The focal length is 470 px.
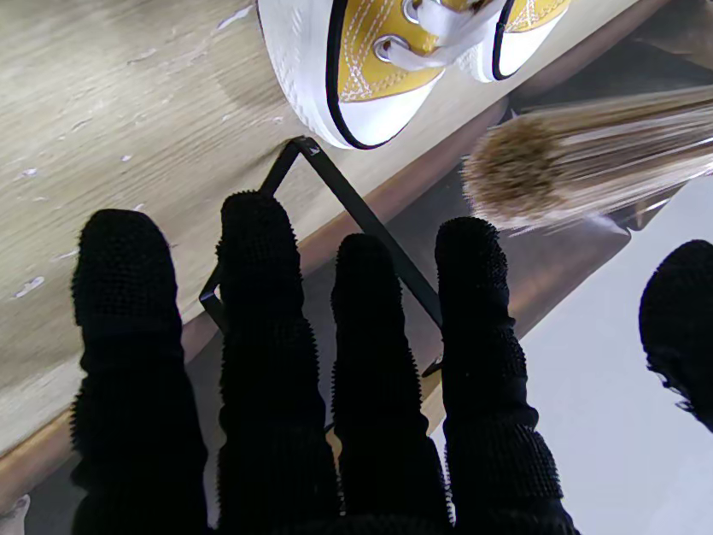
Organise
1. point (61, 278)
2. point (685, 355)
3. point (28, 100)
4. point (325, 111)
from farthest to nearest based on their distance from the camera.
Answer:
point (61, 278)
point (325, 111)
point (28, 100)
point (685, 355)

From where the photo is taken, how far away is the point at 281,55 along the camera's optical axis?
0.522 feet

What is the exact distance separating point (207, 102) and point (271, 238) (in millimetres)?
114

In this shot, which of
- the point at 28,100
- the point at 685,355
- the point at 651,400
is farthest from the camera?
the point at 651,400

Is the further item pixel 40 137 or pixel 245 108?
pixel 245 108

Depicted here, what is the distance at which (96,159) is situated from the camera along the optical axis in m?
0.171

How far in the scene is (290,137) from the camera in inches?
10.51

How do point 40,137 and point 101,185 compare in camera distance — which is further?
point 101,185

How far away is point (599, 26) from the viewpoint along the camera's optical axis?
0.533m

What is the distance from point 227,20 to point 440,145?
36.6cm

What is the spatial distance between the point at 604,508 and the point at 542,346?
0.161m

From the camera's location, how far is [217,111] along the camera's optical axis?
0.649 ft

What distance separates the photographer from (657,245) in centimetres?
50.4

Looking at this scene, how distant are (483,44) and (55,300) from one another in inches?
9.87

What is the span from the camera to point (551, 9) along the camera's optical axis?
21.5 centimetres

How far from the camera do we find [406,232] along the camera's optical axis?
48.9 cm

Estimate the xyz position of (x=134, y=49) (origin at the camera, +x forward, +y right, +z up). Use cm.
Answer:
(14.1, -6.7, 6.6)

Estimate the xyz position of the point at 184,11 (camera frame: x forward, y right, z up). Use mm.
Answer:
(142, -52, 78)

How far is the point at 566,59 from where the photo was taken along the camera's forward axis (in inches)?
21.26

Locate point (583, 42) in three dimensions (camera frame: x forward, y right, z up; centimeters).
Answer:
(54.5, 26.8, 26.6)

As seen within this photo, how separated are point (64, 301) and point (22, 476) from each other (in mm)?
269

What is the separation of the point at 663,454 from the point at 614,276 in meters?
0.181

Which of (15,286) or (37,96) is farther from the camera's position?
(15,286)
